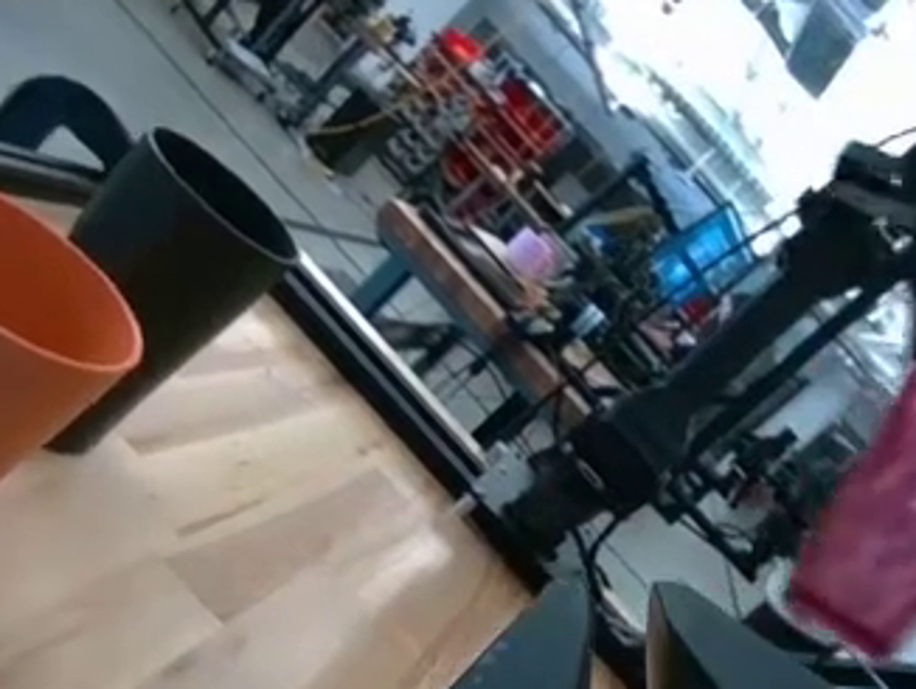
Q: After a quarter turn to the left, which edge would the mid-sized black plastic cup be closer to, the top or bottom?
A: bottom
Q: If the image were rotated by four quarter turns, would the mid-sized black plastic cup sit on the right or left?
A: left
